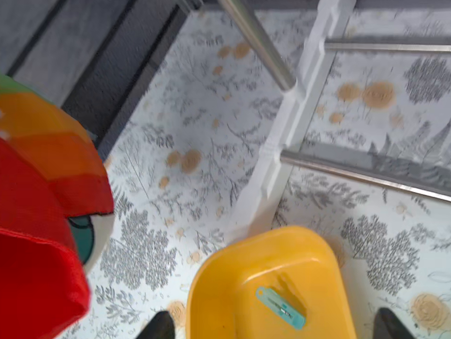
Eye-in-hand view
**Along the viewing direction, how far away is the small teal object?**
35.7 cm

